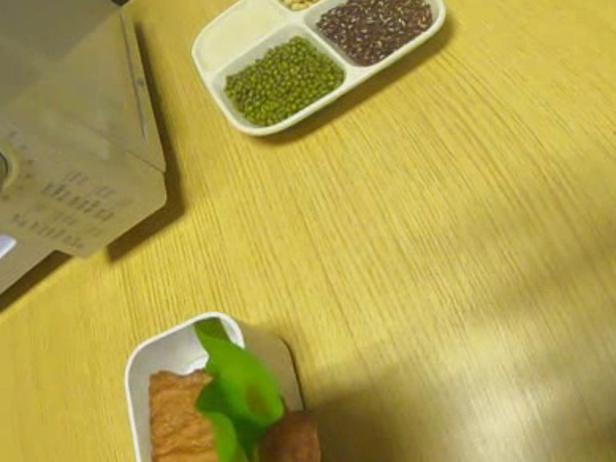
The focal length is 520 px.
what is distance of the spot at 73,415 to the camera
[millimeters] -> 293 millimeters
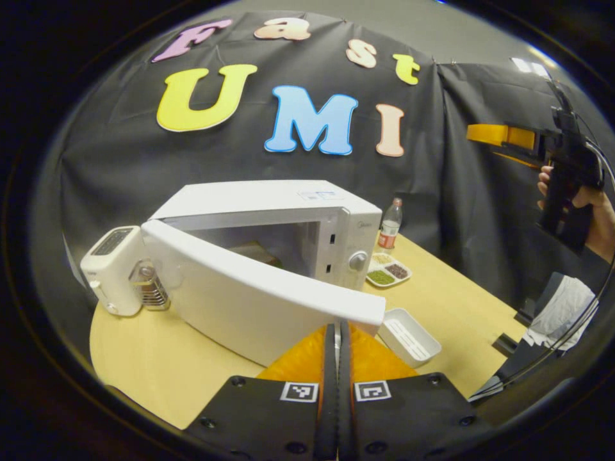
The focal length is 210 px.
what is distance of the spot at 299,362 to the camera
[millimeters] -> 88 millimeters
